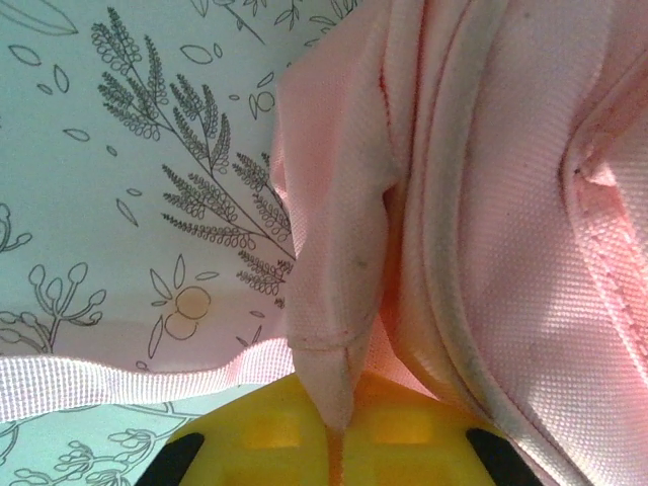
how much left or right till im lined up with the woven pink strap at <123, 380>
left: 6.3 cm
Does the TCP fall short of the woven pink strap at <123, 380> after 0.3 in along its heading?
yes
